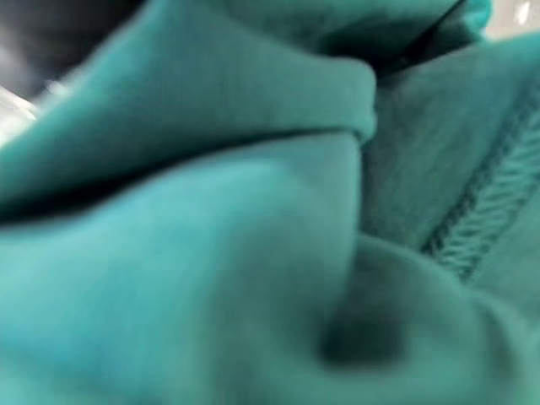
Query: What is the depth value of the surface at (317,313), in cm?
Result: 6.9 centimeters
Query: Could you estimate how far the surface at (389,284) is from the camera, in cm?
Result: 7.0 centimeters
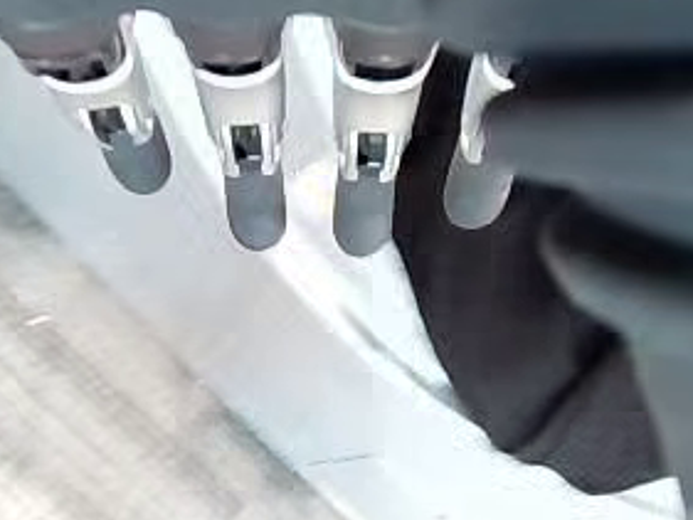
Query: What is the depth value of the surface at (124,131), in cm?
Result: 15.6 centimeters
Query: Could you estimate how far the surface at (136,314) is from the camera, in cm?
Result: 51.0 centimeters
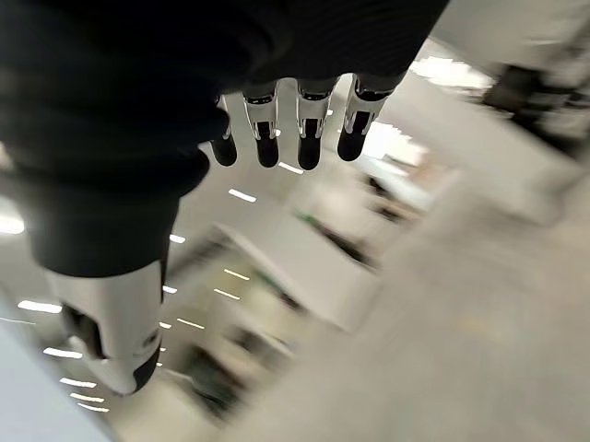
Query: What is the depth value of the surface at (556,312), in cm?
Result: 99.4 centimeters
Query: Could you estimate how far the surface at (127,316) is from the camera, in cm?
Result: 7.9 centimeters
